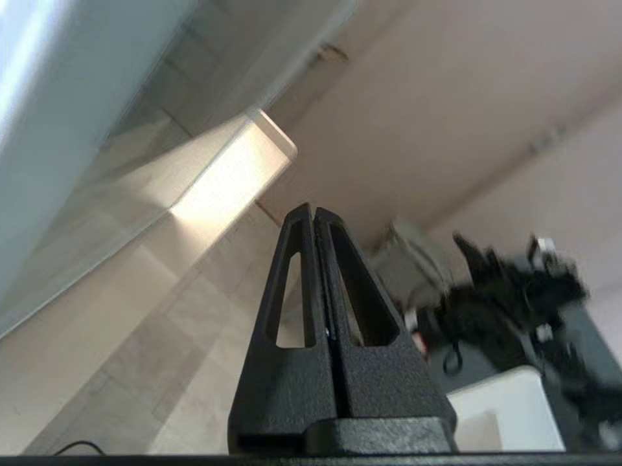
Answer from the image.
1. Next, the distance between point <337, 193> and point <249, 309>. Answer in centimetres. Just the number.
73.5
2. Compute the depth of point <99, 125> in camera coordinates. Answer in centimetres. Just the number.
15.1
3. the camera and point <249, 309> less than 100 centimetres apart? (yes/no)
No
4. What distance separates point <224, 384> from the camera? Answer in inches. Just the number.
59.0
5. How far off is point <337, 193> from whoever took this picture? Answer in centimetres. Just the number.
213.0
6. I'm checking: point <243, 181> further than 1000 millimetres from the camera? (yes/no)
No
